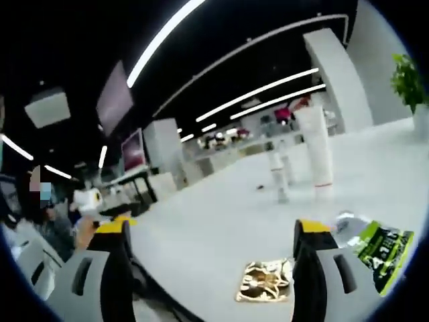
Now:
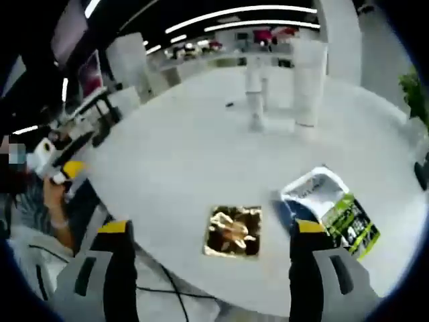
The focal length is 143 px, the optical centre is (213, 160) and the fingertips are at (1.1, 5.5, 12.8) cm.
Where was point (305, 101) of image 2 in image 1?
[318, 162]
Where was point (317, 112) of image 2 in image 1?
[332, 169]
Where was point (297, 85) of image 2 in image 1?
[310, 150]
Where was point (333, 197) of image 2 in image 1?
[358, 232]
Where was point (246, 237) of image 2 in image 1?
[278, 283]
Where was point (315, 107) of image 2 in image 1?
[329, 165]
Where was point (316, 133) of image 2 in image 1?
[336, 191]
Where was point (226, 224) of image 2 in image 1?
[260, 275]
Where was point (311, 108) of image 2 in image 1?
[325, 167]
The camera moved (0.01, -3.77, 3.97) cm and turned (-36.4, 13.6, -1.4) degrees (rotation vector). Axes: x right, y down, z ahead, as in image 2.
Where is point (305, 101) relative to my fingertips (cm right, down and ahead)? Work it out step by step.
Same point in image 1: (318, 162)
Lens distortion: too large to triangulate
Depth by eye ≈ 18.1 cm
Right of the camera ≈ 14.8 cm
Down from the camera ≈ -9.4 cm
Offset = (right, down, depth) - fingertips = (14.8, -9.4, 18.1) - (1.1, 5.5, 12.8) = (13.7, -14.9, 5.3) cm
Would closing now pinch that exact spot? no
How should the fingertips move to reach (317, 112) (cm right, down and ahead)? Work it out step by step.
Same point in image 1: (332, 169)
Lens distortion: too large to triangulate
Depth by eye ≈ 18.6 cm
Right of the camera ≈ 17.8 cm
Down from the camera ≈ -8.1 cm
Offset = (right, down, depth) - fingertips = (17.8, -8.1, 18.6) - (1.1, 5.5, 12.8) = (16.7, -13.6, 5.8) cm
Would closing now pinch that exact spot? no
